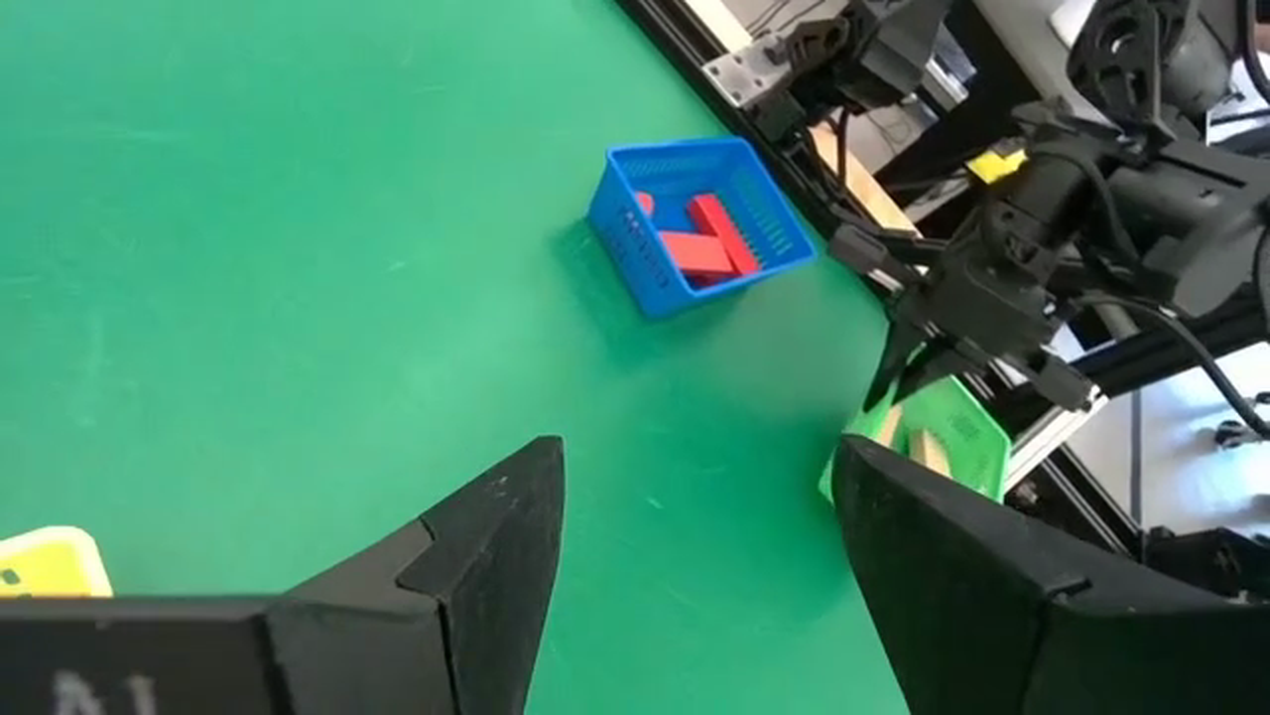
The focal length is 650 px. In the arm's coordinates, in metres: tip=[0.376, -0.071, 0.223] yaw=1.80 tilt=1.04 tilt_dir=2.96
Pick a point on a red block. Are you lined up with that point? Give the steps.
Red block: at (707, 211)
Where the gripper would land if lowered straight down: (362, 645)
Offset right in the picture ≈ 0.175 m
Offset up in the picture ≈ 0.318 m
Picture right, in the arm's axes = (cos(yaw), sin(yaw)) = (cos(1.80), sin(1.80)) = (-0.227, 0.974)
Picture up, in the arm's axes = (-sin(yaw), cos(yaw)) = (-0.974, -0.227)
Move = offset right × picture right + offset up × picture up = 0.175 × (-0.227, 0.974) + 0.318 × (-0.974, -0.227) = (-0.349, 0.098) m
Goal = tip + move = (0.376, -0.071) + (-0.349, 0.098) = (0.027, 0.027) m
Length of the move = √((-0.349)² + 0.098²) = 0.362 m
Lined up (within 0.02 m)? 0.362 ≥ 0.02, so no
